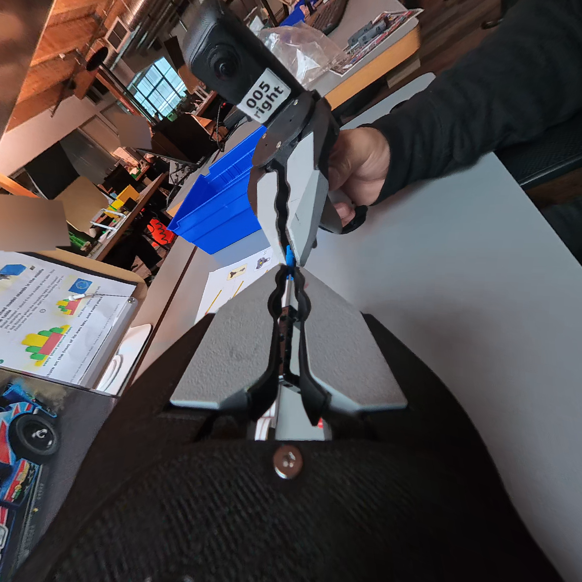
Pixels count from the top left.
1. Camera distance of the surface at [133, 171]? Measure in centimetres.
477.3 cm
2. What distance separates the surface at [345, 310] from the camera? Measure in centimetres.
9.7 cm
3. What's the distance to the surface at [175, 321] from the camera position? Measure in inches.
18.6 in
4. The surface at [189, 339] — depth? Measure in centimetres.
8.4 cm
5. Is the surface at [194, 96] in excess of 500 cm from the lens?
No
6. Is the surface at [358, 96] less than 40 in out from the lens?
Yes
